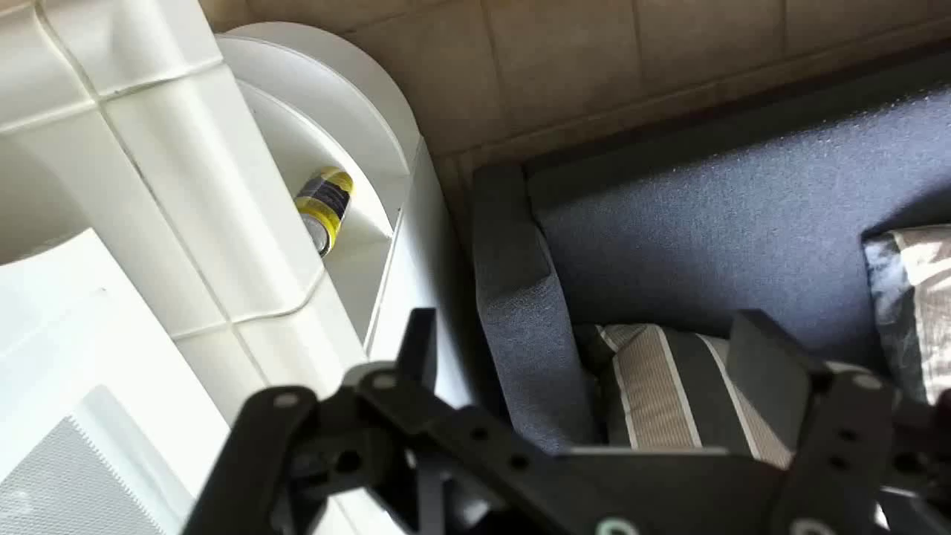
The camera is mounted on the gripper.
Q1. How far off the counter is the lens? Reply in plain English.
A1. It's 30.9 centimetres up.

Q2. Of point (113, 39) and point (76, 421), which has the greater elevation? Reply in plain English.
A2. It's point (76, 421).

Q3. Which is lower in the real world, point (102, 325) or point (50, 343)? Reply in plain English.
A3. Point (102, 325) is lower.

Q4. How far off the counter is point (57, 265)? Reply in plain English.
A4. It's 5.6 centimetres up.

